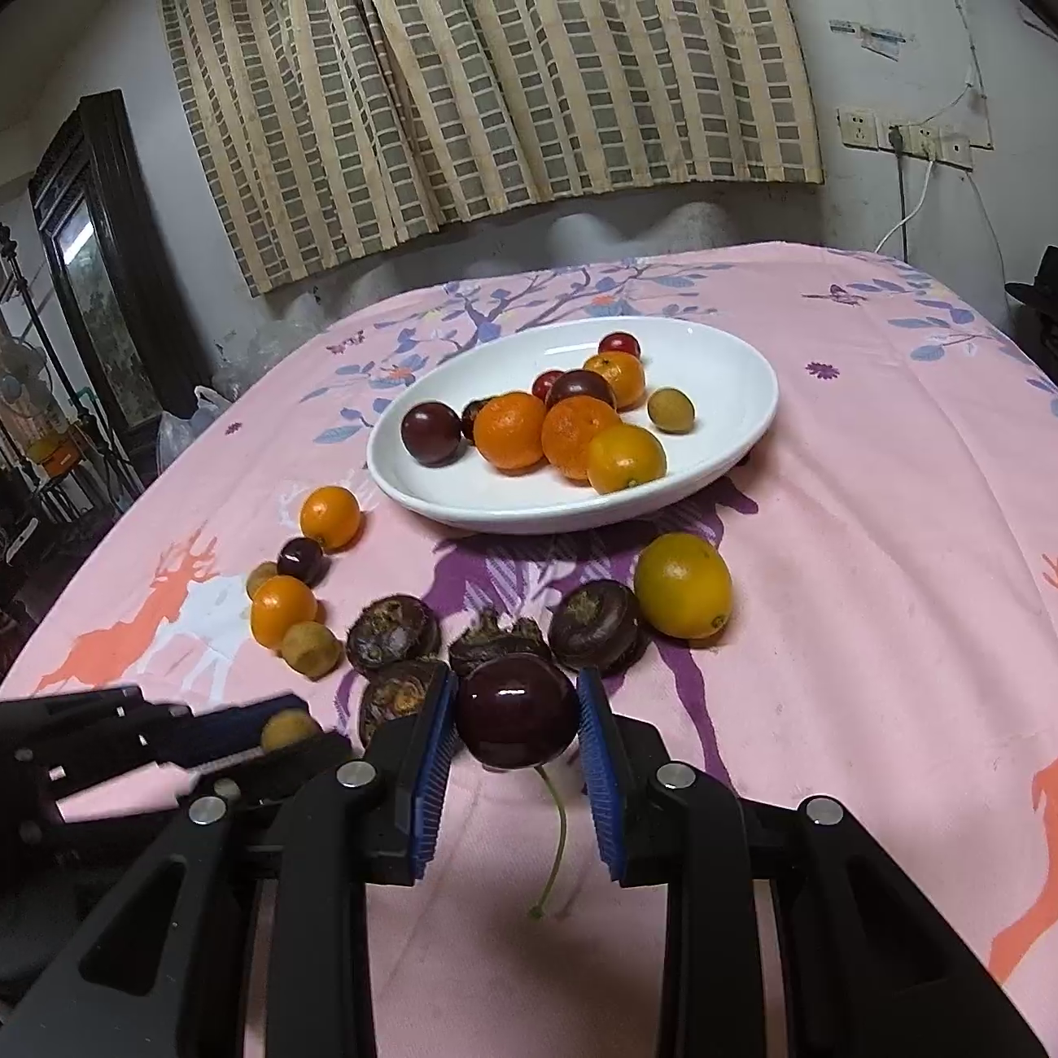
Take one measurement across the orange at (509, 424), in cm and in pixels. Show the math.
Physical size ≈ 4.5 cm
Edge pixels: (509, 392), (509, 470)
Size in the image = 470 - 392 = 78 px
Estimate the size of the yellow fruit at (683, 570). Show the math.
Physical size ≈ 3.9 cm
Edge pixels: (683, 533), (683, 638)
Size in the image = 638 - 533 = 105 px
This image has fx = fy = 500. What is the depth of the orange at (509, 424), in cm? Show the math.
Depth = focal length × physical size / size in the image = 500 × 4.5 / 78 = 28.8 cm
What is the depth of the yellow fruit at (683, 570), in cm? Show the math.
Depth = focal length × physical size / size in the image = 500 × 3.9 / 105 = 18.6 cm
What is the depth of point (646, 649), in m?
0.189
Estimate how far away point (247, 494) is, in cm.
37.9
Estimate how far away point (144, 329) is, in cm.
112.8
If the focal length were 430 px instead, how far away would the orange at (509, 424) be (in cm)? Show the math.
Depth = focal length × physical size / size in the image = 430 × 4.5 / 78 = 24.8 cm
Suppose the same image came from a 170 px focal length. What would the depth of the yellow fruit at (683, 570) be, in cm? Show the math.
Depth = focal length × physical size / size in the image = 170 × 3.9 / 105 = 6.3 cm
